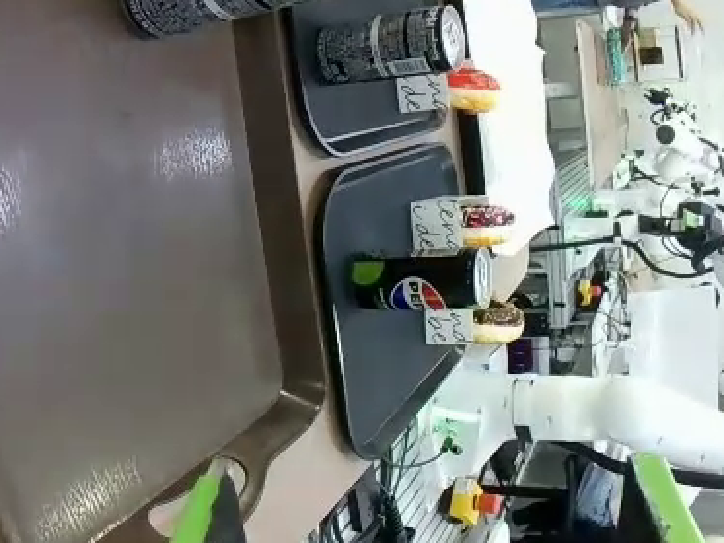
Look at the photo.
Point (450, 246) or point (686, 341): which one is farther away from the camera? Point (686, 341).
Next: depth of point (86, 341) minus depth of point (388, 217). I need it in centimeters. -34.2 cm.
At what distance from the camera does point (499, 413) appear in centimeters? 123.8 cm.
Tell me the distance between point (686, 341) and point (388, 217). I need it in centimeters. 251.3 cm.
